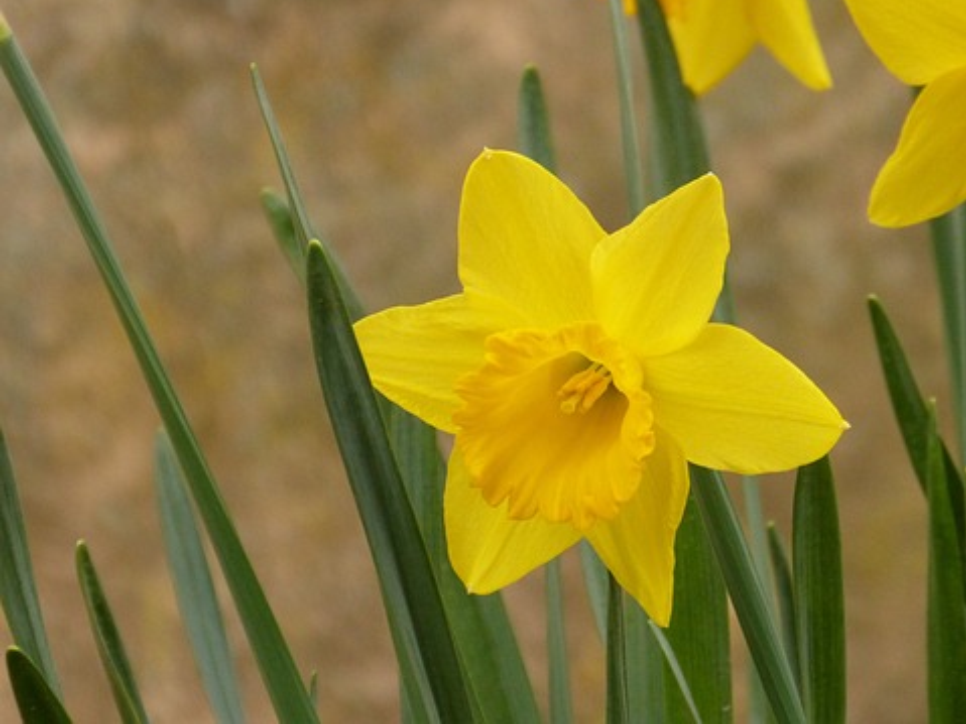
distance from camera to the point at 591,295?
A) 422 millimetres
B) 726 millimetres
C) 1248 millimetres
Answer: A) 422 millimetres
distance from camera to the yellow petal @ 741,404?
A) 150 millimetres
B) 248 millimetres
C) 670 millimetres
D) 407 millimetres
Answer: D) 407 millimetres
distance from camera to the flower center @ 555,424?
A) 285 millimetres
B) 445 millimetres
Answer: B) 445 millimetres
